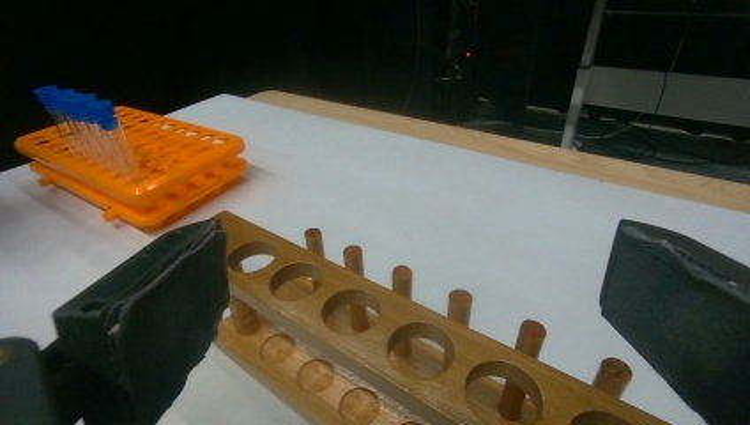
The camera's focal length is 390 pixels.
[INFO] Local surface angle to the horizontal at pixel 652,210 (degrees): 0
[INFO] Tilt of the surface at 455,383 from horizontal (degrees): 2
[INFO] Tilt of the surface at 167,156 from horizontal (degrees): 2
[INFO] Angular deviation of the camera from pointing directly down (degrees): 55
